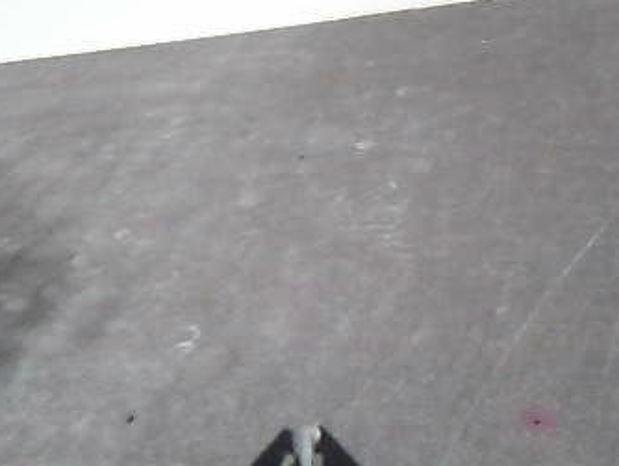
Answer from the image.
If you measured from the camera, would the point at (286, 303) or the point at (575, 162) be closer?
The nearer one is the point at (286, 303).
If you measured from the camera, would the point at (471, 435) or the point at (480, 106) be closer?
That's the point at (471, 435).
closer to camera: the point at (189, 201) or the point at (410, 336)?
The point at (410, 336) is closer to the camera.
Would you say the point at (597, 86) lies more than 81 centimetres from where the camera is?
No
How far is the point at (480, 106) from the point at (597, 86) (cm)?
Best guess: 7.3 centimetres.
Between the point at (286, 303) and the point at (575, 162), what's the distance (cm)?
Roughly 18.3 centimetres.
